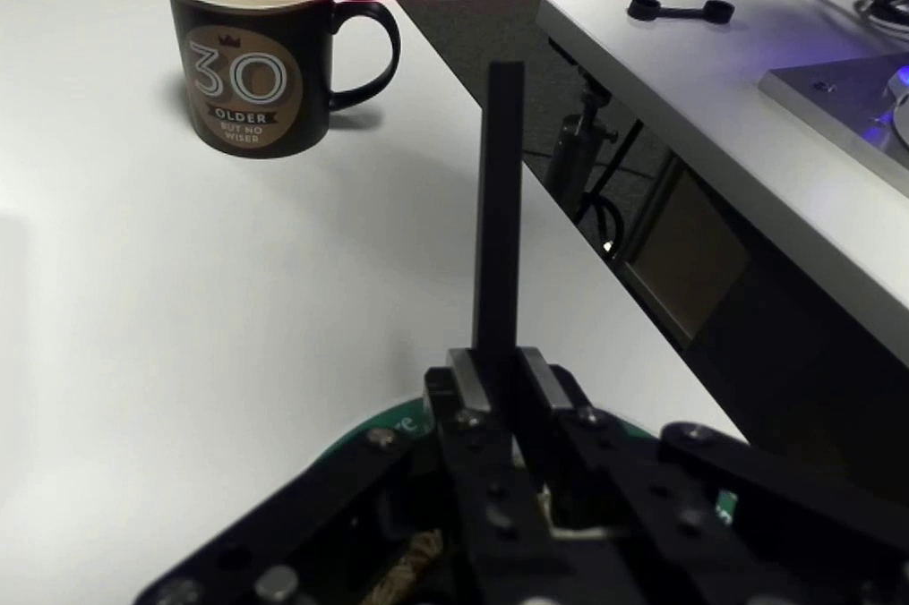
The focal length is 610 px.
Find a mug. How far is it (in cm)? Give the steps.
Location: (264, 101)
Opposite edges: (185, 78), (390, 78)
Apparent size = 390 - 185 = 205 px
Real size ≈ 11.8 cm
Depth = focal length · real size / apparent size = 610 · 11.8 / 205 = 35.1 cm
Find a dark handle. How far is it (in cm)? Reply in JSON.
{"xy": [347, 99], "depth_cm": 37.9}
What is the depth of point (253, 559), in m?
0.088
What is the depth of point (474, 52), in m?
2.002
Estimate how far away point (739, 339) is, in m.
0.457
